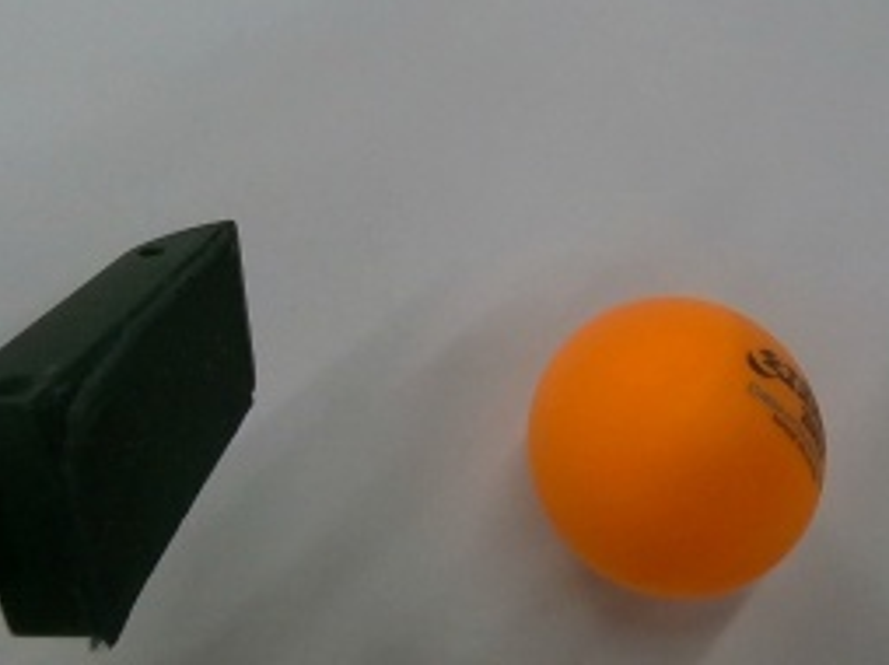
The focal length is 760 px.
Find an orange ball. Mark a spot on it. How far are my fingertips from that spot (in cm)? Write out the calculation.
Where the fingertips would meet: at (582, 258), depth ≈ 11.2 cm
Orange ball: at (677, 428), depth ≈ 9.2 cm
Ahead = object depth - fingertip depth = 9.2 - 11.2 = -2.0 cm
Right of the fingertips ≈ 1.0 cm
Down from the fingertips ≈ 2.0 cm
Distance = sqrt(ahead^2 + right^2 + down^2) = sqrt((-2.0)^2 + 1.0^2 + 2.0^2) = 3.0 cm
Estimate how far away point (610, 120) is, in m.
0.16
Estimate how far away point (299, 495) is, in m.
0.12
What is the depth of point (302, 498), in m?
0.12
